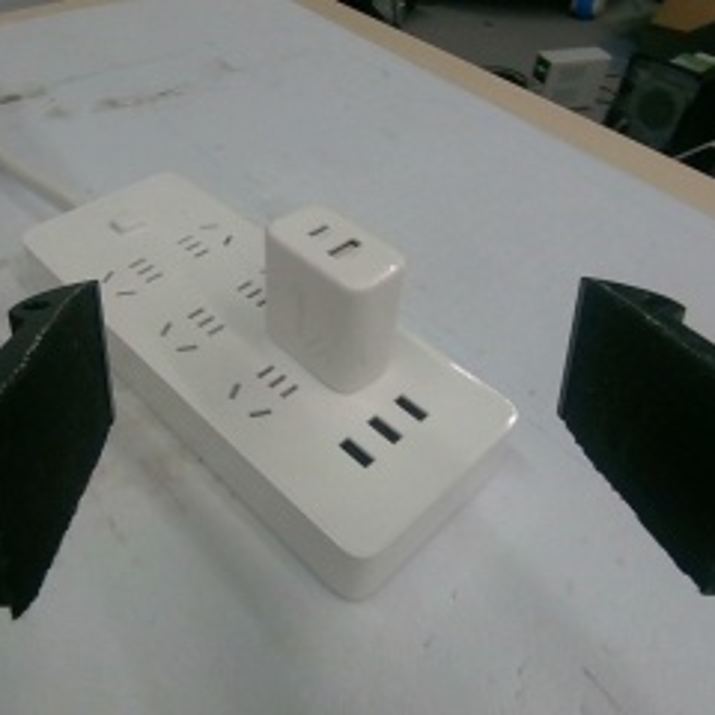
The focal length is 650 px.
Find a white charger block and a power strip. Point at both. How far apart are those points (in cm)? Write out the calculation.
White charger block: pixel (332, 266), depth: about 20.1 cm
Power strip: pixel (344, 466), depth: about 20.5 cm
Gap in the image plane: about 6.3 cm
Depth gap = 20.5 - 20.1 = 0.4 cm
Straight-line distance = sqrt(gap in the image plane^2 + depth gap^2) = sqrt(6.3^2 + 0.4^2) = 6.3 cm
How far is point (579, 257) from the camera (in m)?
0.332
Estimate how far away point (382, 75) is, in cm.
48.2
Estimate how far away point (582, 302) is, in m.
0.112
